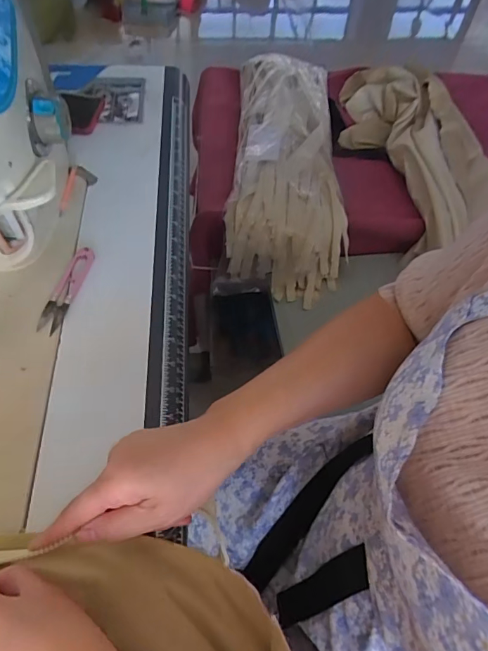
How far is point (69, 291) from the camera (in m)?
0.442
